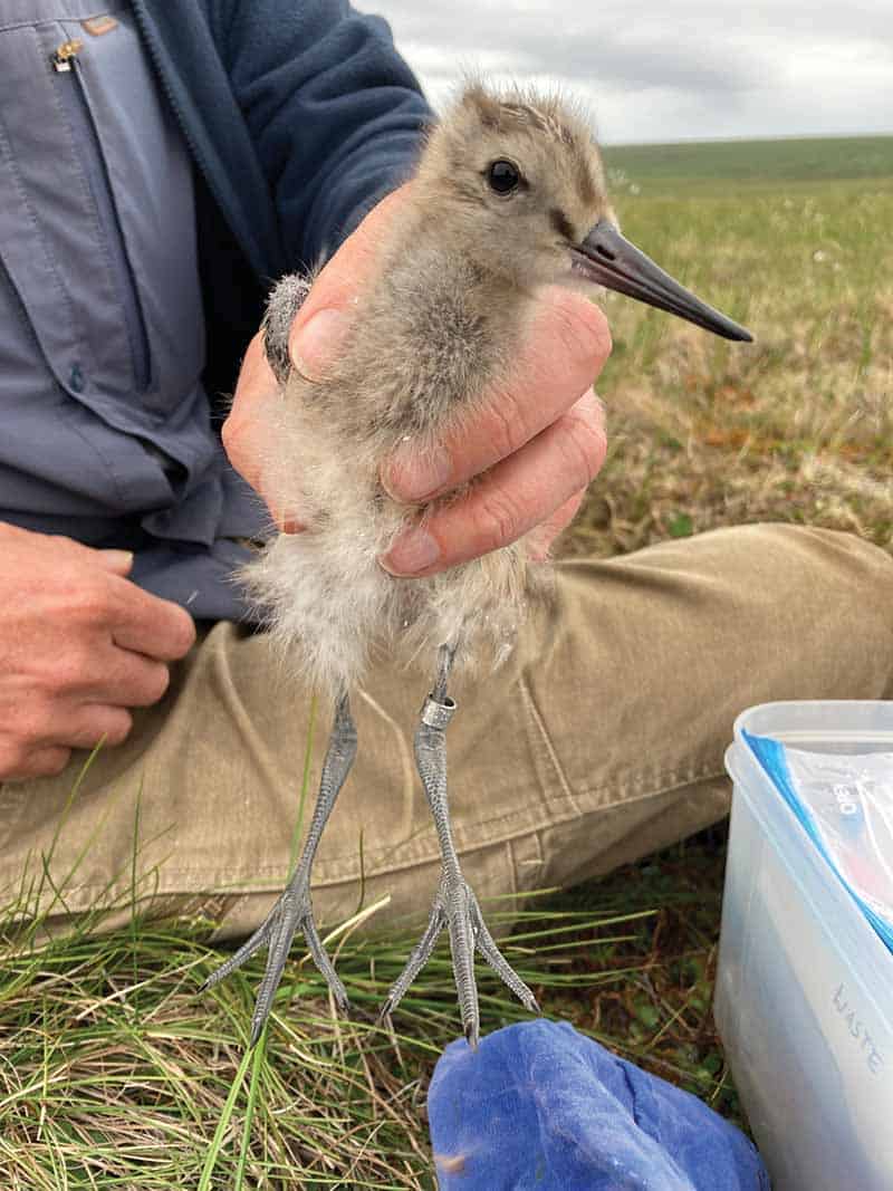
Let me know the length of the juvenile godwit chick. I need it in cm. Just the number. 25.7
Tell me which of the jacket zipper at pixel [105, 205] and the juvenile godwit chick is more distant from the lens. jacket zipper
